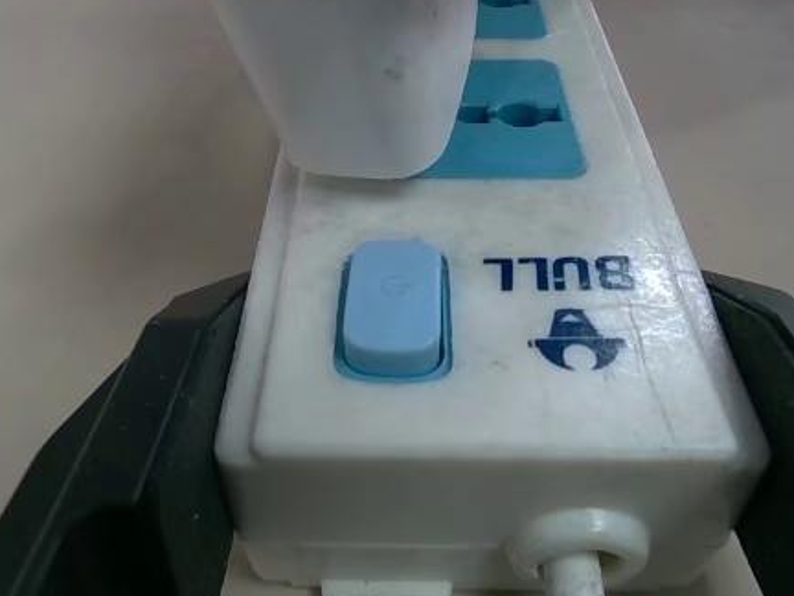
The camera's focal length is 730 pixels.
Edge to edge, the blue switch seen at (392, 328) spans 1.2 centimetres.
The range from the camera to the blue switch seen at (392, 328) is 7.9 centimetres.
